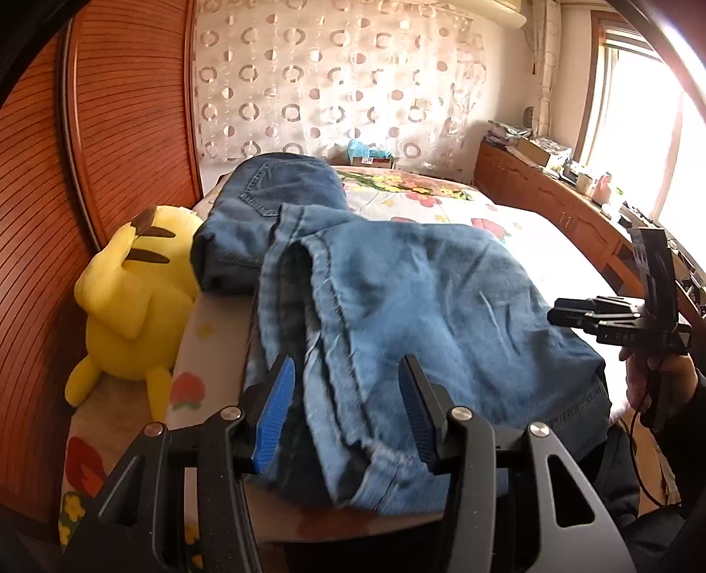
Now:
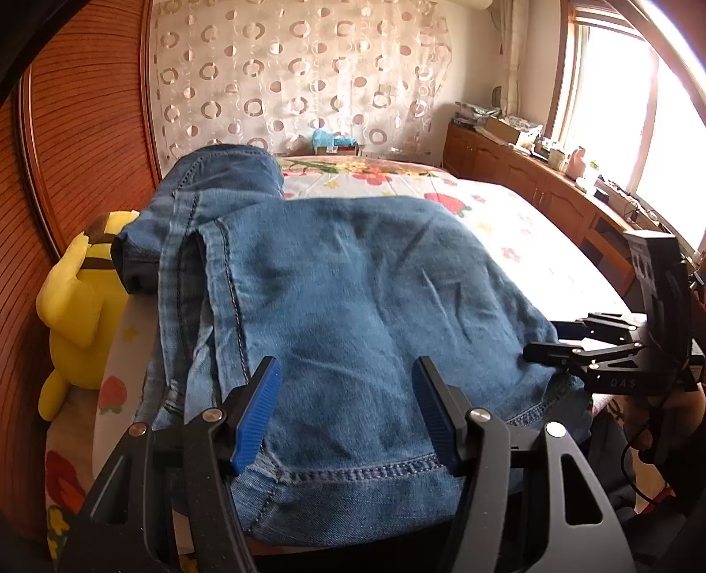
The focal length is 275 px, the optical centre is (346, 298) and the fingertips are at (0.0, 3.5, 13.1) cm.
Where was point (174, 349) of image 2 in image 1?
[277, 351]
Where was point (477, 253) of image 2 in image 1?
[523, 279]
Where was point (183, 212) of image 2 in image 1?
[289, 223]
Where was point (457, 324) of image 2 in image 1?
[508, 339]
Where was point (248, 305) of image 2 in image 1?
[350, 314]
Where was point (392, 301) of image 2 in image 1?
[457, 317]
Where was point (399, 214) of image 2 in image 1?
[462, 241]
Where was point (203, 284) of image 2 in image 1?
[303, 292]
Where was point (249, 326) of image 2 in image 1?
[352, 333]
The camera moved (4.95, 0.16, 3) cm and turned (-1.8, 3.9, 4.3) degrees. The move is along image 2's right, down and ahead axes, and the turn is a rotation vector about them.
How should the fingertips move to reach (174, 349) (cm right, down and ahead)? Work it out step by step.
In image 1: (277, 351)
Lens distortion: too large to triangulate
Depth by eye ~ 14.0 cm
Right of the camera ~ -10.3 cm
Down from the camera ~ 3.1 cm
Offset = (right, down, depth) - fingertips = (-10.3, 3.1, 14.0) - (0.0, 3.5, 13.1) = (-10.3, -0.4, 0.9) cm
Between the fingers? no
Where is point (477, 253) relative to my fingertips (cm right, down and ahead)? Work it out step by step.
In image 1: (523, 279)
Lens distortion: too large to triangulate
Depth by eye ~ 23.9 cm
Right of the camera ~ 12.5 cm
Down from the camera ~ -4.3 cm
Offset = (right, down, depth) - fingertips = (12.5, -4.3, 23.9) - (0.0, 3.5, 13.1) = (12.5, -7.8, 10.8) cm
Between the fingers? no
